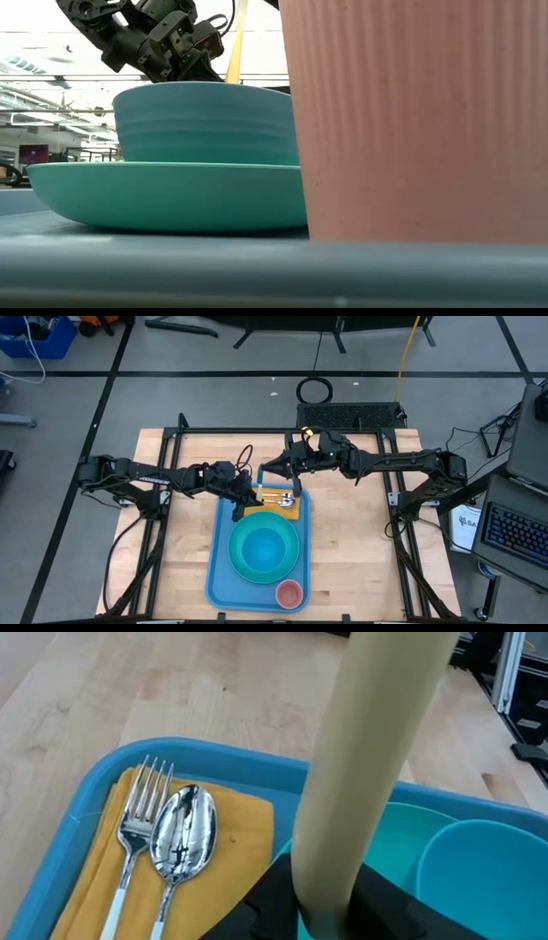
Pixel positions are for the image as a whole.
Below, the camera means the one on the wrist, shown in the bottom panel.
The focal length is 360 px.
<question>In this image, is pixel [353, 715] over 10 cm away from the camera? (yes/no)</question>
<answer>no</answer>
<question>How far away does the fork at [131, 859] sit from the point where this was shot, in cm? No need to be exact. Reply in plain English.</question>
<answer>I'd estimate 22 cm.</answer>
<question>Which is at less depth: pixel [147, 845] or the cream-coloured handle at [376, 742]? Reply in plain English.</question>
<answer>That would be the cream-coloured handle at [376, 742].</answer>
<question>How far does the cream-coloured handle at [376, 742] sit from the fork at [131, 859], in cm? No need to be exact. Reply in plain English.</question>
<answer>I'd say 20 cm.</answer>
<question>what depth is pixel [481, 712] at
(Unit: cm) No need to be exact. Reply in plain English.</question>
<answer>Its depth is about 49 cm.</answer>
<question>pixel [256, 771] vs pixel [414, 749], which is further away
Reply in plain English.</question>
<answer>Pixel [414, 749].</answer>
